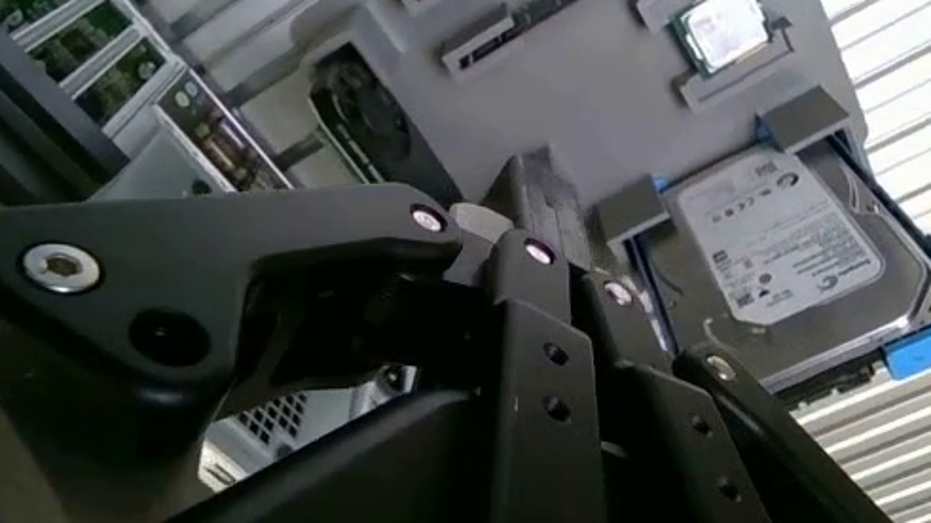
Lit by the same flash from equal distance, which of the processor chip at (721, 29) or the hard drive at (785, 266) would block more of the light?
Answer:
The hard drive.
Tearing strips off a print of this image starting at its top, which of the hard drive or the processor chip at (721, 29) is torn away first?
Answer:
The processor chip.
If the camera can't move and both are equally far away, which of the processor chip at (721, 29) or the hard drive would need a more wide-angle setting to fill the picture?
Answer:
The hard drive.
